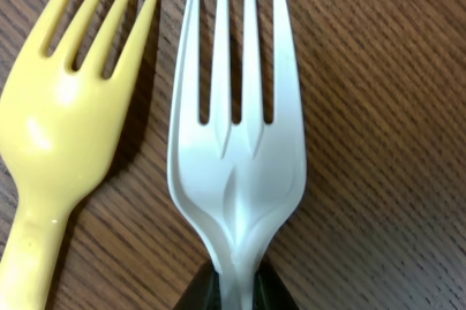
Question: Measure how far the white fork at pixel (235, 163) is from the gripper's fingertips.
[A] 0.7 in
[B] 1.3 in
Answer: B

